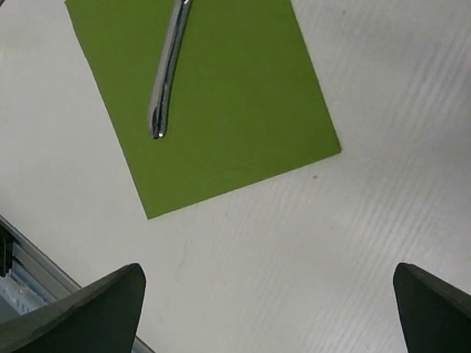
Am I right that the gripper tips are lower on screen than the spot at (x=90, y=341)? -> No.
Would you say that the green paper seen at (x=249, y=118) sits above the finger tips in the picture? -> Yes.
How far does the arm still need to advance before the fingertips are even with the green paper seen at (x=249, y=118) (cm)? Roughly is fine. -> 17 centimetres in the pointing direction.
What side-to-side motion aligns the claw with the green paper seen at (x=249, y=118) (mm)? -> My estimate is 14 millimetres to the left.
